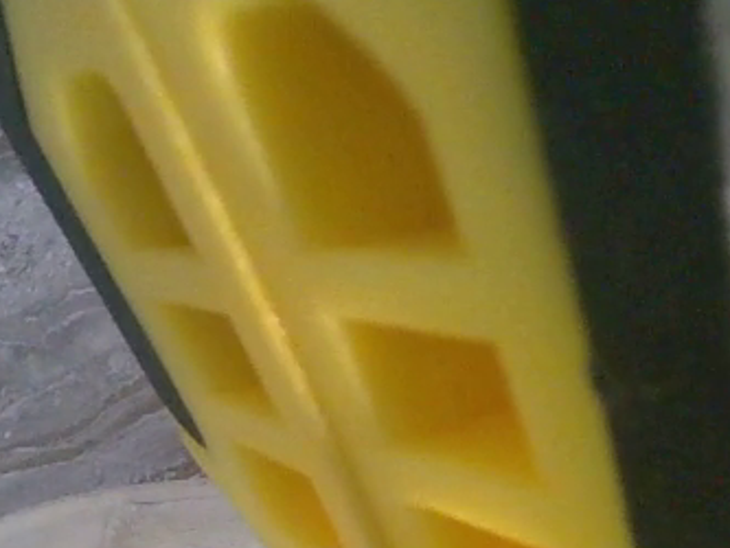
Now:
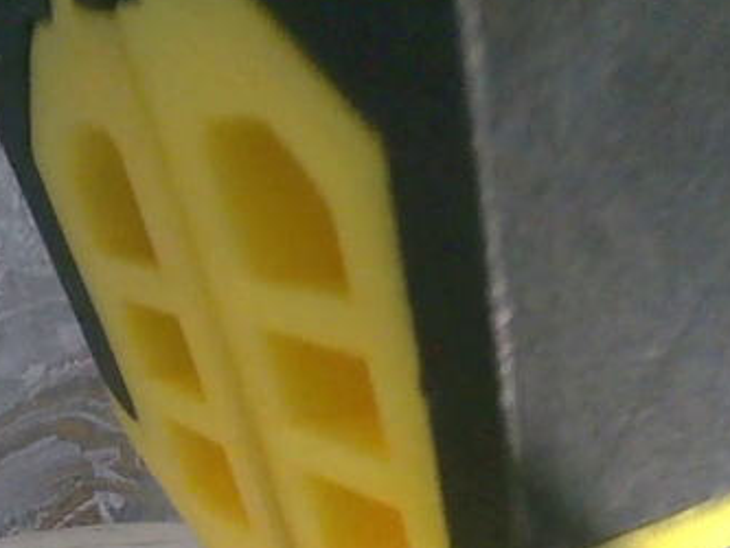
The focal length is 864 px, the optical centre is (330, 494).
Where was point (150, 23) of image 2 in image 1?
out of view
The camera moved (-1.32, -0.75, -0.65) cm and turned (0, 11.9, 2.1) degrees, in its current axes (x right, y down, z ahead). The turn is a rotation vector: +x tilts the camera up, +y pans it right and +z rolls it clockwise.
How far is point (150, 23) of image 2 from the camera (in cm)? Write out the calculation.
In image 1: out of view, so can't triangulate
Depth by eye ≈ 4.7 cm
